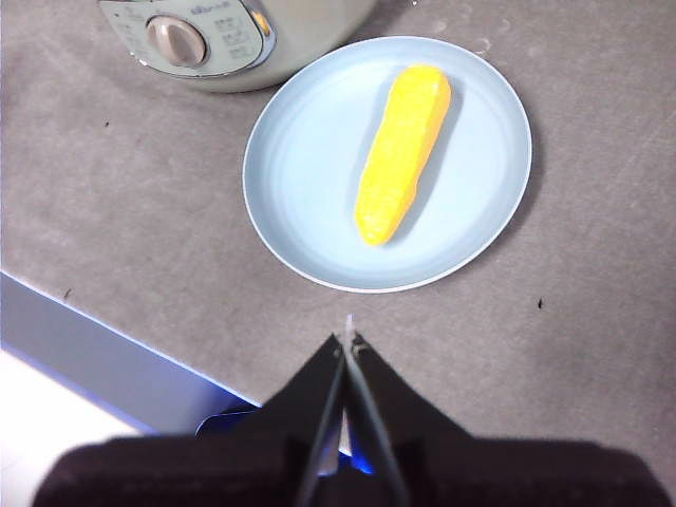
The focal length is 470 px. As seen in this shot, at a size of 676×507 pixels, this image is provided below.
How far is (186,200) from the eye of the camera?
380 mm

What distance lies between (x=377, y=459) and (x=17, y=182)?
465 millimetres

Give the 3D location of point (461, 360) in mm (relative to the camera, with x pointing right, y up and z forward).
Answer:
(70, -67, 292)

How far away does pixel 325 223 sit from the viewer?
34.1 cm

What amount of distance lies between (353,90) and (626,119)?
0.642 feet

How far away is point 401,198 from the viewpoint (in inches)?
11.93

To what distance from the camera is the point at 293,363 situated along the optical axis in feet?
1.029

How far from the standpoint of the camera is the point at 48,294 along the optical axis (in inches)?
14.75

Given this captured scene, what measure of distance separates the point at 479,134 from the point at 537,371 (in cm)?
16.5

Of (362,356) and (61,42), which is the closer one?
(362,356)

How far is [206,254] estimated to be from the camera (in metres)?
0.358

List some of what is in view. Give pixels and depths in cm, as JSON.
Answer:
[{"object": "plate", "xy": [295, 179], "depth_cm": 36.0}, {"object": "corn", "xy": [401, 153], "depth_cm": 31.0}]

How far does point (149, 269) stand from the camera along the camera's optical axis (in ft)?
1.192

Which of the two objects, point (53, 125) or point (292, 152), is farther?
point (53, 125)

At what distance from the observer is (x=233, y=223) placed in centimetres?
36.3

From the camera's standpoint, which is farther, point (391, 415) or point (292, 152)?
point (292, 152)

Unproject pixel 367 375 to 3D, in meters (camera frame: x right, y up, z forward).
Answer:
(0.004, -0.026, 0.102)

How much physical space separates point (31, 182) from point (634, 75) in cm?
49.3
